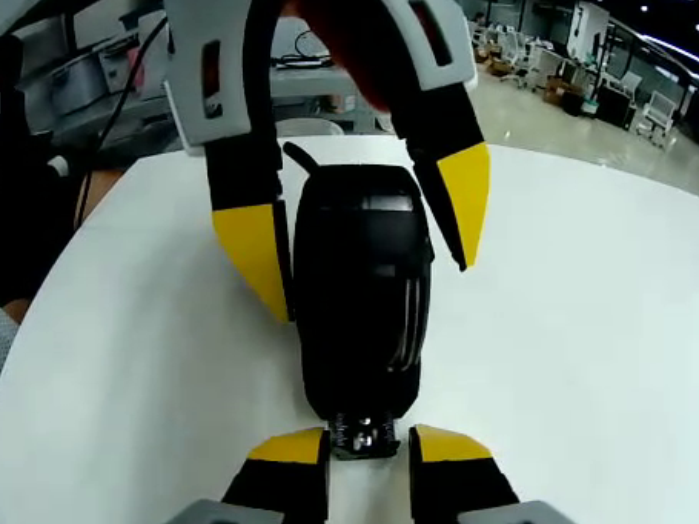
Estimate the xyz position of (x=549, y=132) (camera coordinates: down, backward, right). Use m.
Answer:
(-1.313, -2.602, 1.948)

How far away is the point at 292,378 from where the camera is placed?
0.475 ft

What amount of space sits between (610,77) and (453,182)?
18.612 ft

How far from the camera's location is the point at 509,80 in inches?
153.43

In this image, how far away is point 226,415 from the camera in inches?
5.12

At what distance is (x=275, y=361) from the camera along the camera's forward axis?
0.151 metres

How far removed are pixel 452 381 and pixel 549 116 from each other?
404.3cm

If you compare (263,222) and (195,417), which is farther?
(195,417)

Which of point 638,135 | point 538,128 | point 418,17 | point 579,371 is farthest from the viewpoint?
point 638,135

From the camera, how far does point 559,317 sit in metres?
0.166

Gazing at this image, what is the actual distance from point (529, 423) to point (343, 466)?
0.290ft

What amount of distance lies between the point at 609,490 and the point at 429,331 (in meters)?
0.134

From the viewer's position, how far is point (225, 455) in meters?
0.116

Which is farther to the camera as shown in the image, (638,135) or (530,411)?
(638,135)

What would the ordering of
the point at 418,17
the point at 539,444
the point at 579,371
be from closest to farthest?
the point at 418,17, the point at 539,444, the point at 579,371

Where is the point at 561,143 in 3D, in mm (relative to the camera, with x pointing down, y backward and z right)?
(-1147, -2445, 1968)

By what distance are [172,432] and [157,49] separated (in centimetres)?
95.2

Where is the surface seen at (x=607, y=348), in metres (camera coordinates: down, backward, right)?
(0.052, -0.147, 0.156)

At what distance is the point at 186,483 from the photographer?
0.105m

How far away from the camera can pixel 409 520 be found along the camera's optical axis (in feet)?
0.319

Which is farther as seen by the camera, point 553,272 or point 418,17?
point 553,272

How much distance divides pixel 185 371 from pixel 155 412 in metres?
0.028

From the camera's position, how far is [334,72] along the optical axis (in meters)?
0.723
